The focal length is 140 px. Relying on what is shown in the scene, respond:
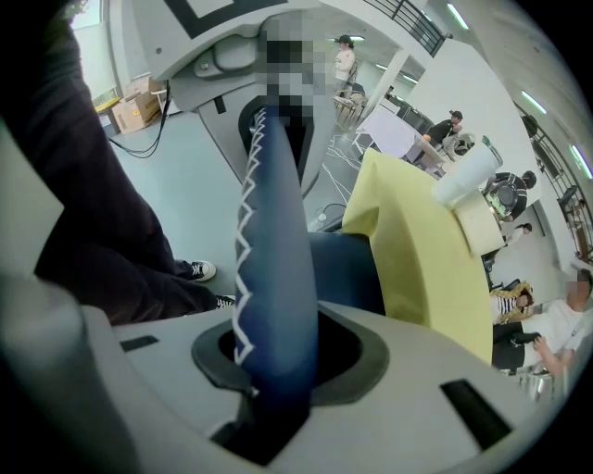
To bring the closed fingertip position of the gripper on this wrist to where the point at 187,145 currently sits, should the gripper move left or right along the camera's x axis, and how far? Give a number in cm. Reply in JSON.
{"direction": "left", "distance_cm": 118.6}

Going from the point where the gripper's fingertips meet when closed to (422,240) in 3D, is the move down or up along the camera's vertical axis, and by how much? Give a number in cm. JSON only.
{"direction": "up", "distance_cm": 3.4}

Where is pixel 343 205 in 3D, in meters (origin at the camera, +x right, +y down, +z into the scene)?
(0.468, -0.230, 1.274)

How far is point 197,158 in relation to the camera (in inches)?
45.22

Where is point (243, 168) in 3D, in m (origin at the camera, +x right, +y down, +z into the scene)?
(-0.044, -0.053, 0.111)

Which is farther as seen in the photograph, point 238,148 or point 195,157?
point 195,157

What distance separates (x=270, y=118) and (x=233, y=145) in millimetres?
37

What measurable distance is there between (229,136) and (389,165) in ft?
1.239

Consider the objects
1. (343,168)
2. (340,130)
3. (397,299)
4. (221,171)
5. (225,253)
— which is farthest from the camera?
(340,130)

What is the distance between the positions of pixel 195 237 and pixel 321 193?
1.103m

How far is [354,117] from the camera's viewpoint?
2832 millimetres

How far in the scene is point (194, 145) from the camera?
1222mm

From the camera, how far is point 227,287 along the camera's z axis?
76.7cm

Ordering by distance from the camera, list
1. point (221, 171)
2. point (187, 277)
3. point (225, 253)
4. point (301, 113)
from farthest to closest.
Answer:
point (221, 171) → point (225, 253) → point (187, 277) → point (301, 113)

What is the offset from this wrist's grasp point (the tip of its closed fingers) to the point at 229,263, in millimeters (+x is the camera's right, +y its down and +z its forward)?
(-403, 158, 724)

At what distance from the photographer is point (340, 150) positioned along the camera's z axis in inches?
69.51

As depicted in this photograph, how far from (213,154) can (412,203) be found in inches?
63.69

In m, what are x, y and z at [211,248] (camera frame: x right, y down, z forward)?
(-0.540, 0.121, 0.840)

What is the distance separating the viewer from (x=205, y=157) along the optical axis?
3.845 feet

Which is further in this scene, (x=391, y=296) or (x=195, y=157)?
(x=195, y=157)

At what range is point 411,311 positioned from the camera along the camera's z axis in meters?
0.166

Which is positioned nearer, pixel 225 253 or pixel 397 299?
pixel 397 299

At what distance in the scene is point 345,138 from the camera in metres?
2.026

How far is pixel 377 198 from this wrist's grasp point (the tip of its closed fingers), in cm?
28.3

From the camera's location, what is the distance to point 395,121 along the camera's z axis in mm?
973

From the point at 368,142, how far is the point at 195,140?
2.541 m

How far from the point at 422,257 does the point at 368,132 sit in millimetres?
1796
